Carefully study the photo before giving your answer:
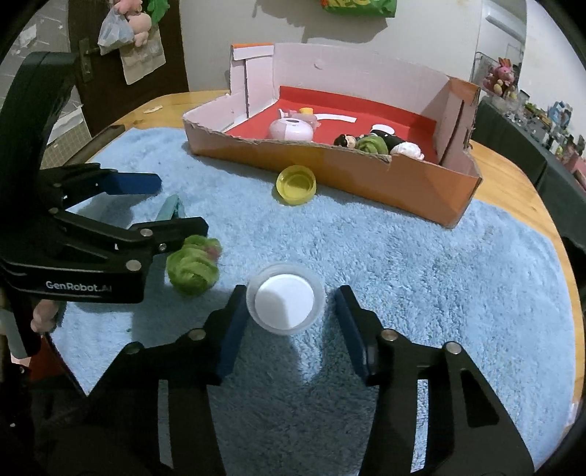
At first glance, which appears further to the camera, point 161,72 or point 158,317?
point 161,72

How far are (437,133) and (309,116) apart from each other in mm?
187

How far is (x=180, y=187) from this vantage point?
0.185 m

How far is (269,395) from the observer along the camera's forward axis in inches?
3.41

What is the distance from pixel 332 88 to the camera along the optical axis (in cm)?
28.6

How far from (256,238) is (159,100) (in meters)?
0.572

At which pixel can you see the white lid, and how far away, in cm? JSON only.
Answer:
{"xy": [285, 303], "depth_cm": 11.4}

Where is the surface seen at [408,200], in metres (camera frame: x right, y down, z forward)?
(0.088, -0.026, 0.153)

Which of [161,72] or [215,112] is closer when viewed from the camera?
[215,112]

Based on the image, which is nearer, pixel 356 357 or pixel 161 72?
pixel 356 357

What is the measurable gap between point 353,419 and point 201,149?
248 mm

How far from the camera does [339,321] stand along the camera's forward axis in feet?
0.353

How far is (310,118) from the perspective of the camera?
0.800 feet

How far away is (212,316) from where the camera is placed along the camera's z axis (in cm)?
8.7

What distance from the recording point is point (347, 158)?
0.448 ft

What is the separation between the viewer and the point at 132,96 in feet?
2.872

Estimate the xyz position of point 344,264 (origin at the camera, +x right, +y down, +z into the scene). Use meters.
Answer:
(0.033, 0.018, 0.135)

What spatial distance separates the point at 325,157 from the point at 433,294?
0.376ft
